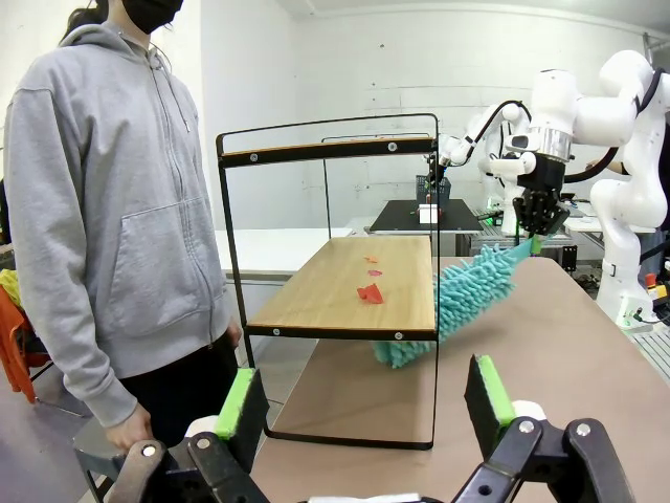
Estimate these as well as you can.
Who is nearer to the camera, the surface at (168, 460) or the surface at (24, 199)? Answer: the surface at (168, 460)
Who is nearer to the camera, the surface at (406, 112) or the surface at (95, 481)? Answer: the surface at (95, 481)
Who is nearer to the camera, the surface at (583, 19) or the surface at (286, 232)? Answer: the surface at (286, 232)
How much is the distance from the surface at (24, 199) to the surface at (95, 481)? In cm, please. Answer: It comes to 129 centimetres.
